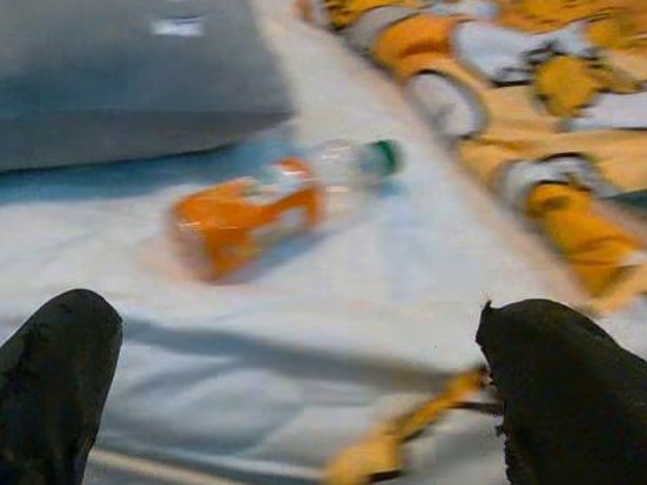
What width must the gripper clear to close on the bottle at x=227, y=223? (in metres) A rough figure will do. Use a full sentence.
The physical width of the bottle at x=227, y=223 comes out to 0.05m.
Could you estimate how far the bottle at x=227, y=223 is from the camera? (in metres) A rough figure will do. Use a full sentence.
The distance between the camera and the bottle at x=227, y=223 comes out to 0.36m.
